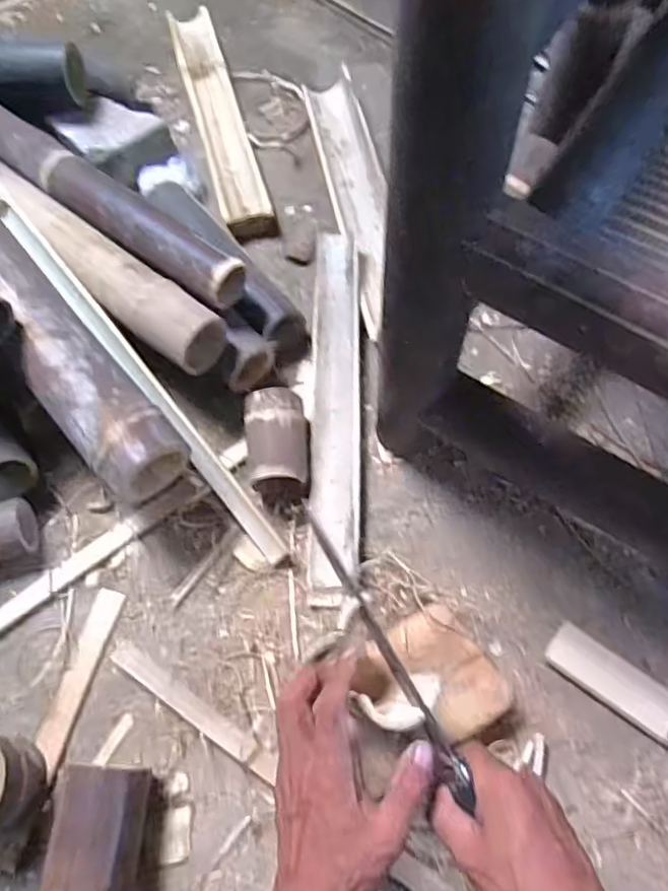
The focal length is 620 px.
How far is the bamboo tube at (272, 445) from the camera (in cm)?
67.1
